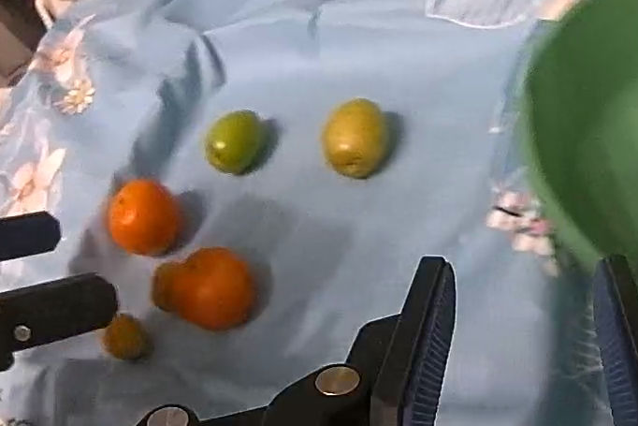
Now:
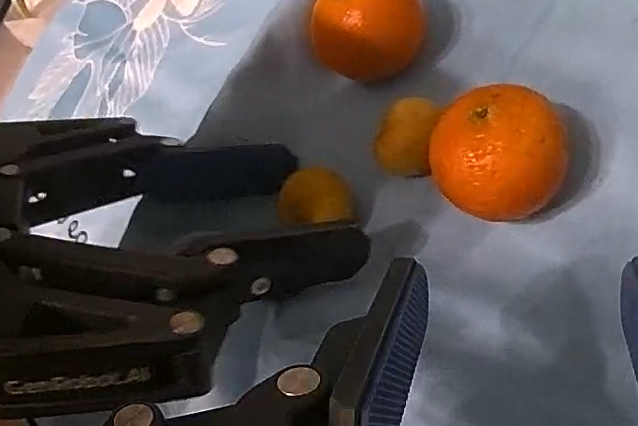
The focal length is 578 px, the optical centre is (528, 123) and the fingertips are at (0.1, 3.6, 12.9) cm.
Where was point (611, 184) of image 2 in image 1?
[282, 300]
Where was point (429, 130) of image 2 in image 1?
[177, 281]
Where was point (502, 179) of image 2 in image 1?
[209, 303]
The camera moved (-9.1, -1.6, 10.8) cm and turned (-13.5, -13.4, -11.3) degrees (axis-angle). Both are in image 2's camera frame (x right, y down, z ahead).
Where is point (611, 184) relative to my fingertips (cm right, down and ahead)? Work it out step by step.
Match in image 1: (282, 300)
Lens distortion: too large to triangulate
Depth ≈ 17.9 cm
Right of the camera = (x - centre x) * depth / focal length = (611 - 528) * 17.9 / 578 = 2.6 cm
Down from the camera = (y - centre y) * depth / focal length = (184 - 123) * 17.9 / 578 = 1.9 cm
Offset = (right, down, depth) - fingertips = (2.6, 1.9, 17.9) - (0.1, 3.6, 12.9) = (2.5, -1.7, 5.0) cm
Is that point where the fingertips would close? no
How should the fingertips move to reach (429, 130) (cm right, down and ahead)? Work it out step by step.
Match in image 1: (177, 281)
Lens distortion: too large to triangulate
Depth ≈ 18.5 cm
Right of the camera = (x - centre x) * depth / focal length = (429 - 528) * 18.5 / 578 = -3.2 cm
Down from the camera = (y - centre y) * depth / focal length = (130 - 123) * 18.5 / 578 = 0.2 cm
Offset = (right, down, depth) - fingertips = (-3.2, 0.2, 18.5) - (0.1, 3.6, 12.9) = (-3.3, -3.4, 5.6) cm
Is that point where the fingertips would close? no
